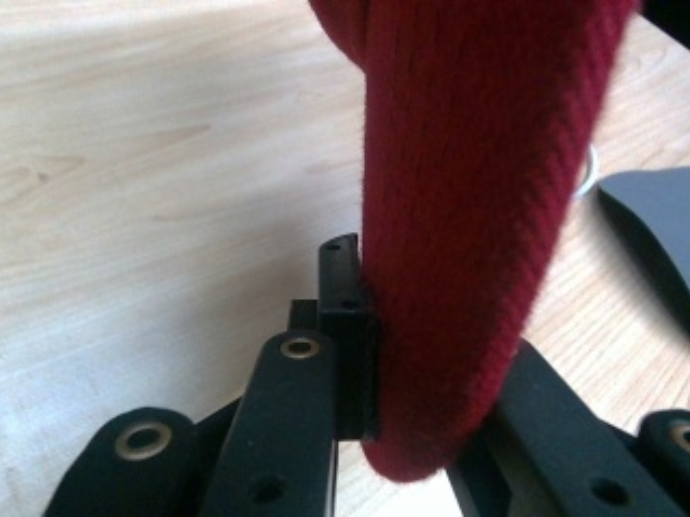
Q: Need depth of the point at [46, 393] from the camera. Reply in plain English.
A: 17.3 cm or so.
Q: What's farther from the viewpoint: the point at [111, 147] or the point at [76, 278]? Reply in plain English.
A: The point at [111, 147] is farther.
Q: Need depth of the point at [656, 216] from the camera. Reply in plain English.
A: Maybe 29.6 cm.
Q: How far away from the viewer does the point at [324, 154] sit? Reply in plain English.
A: I'd estimate 28.7 cm.
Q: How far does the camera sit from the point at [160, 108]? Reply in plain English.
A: I'd say 27.1 cm.
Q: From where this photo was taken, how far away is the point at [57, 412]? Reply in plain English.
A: Maybe 17.0 cm.
